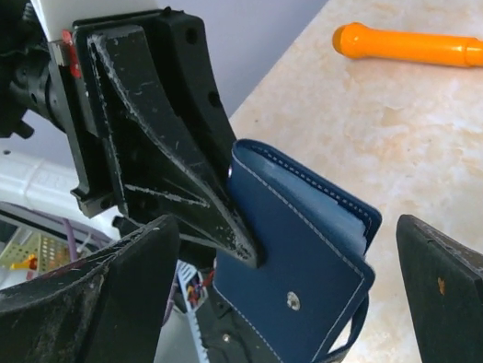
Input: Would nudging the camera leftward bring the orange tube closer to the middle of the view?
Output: no
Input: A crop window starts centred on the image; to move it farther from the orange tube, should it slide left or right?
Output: left
